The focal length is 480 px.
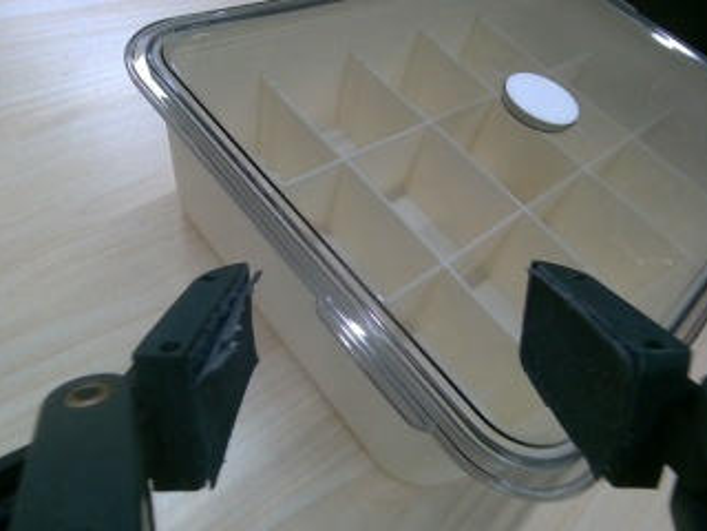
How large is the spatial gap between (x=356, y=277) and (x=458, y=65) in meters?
0.199

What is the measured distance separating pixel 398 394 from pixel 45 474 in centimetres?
8.3

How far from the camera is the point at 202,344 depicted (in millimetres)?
73

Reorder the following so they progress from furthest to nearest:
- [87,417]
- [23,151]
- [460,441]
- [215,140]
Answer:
[23,151], [215,140], [460,441], [87,417]

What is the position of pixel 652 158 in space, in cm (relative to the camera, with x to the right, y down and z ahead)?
(17.0, -6.1, 27.4)

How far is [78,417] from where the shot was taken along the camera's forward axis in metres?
0.061

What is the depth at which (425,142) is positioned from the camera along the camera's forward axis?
0.243 metres

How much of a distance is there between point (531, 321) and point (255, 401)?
0.409 ft

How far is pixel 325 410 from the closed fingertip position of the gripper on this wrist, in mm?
98

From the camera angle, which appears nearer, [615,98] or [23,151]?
[23,151]

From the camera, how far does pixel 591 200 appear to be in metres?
0.250

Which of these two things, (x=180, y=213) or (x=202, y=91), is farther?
(x=180, y=213)

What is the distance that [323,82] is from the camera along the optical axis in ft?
0.846

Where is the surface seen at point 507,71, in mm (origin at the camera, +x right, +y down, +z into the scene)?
(99, -126, 312)

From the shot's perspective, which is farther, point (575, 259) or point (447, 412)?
point (575, 259)

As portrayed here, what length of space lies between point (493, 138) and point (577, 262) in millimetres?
97

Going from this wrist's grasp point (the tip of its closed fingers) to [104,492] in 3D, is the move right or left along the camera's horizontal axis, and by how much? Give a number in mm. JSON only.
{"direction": "left", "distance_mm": 34}

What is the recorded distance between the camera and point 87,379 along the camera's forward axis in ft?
0.227

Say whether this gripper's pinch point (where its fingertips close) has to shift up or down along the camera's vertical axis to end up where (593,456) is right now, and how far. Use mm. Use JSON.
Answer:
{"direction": "down", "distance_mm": 25}

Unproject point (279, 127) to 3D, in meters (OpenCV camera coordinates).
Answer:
(-0.036, -0.067, 0.230)

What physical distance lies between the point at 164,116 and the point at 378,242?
10.0cm

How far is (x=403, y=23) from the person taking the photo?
0.890 ft

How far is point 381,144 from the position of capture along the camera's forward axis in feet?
0.722

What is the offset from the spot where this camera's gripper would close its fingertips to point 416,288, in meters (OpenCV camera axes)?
(0.016, 0.002, 0.070)

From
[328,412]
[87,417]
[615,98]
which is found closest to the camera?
[87,417]

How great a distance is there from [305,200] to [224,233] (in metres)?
0.038

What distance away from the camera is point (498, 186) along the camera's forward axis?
0.222 metres
